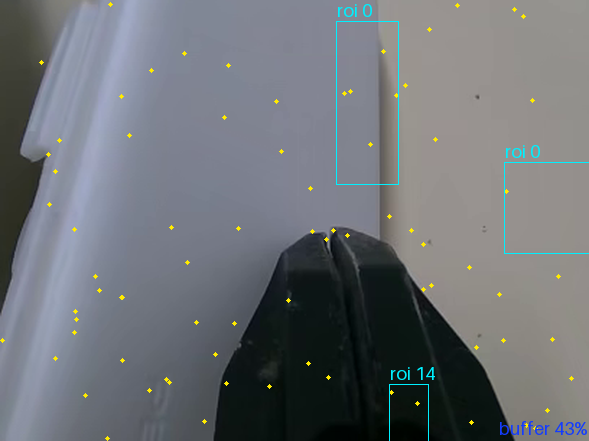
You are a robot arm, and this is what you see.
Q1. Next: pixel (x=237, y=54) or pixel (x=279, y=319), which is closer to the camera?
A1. pixel (x=279, y=319)

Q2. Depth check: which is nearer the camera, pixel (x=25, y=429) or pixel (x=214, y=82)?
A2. pixel (x=25, y=429)

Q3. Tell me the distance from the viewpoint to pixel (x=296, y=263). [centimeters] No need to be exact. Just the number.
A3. 8

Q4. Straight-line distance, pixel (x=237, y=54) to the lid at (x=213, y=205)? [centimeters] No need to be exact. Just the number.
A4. 3

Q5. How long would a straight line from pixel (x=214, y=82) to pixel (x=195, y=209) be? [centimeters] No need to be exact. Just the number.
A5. 2

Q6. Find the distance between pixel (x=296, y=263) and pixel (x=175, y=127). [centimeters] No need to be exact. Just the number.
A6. 3

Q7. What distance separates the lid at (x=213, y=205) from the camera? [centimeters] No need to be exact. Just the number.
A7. 9

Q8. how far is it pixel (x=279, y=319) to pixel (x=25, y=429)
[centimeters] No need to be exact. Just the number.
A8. 3

